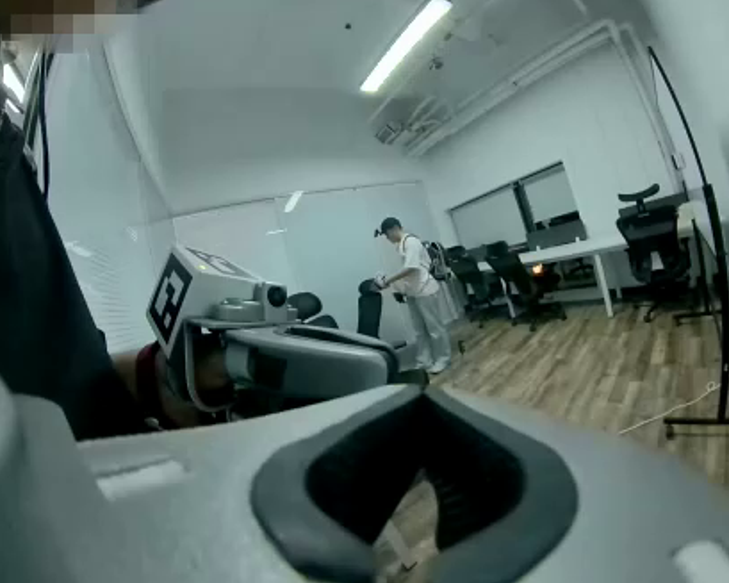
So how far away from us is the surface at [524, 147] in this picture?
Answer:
2514 mm.
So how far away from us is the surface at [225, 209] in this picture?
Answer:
2840 mm.
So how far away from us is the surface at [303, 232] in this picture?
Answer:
3194 mm.
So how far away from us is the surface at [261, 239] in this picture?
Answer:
3007 mm.
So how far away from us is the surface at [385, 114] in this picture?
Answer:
3221 mm.
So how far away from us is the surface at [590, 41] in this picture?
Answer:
1293 mm.
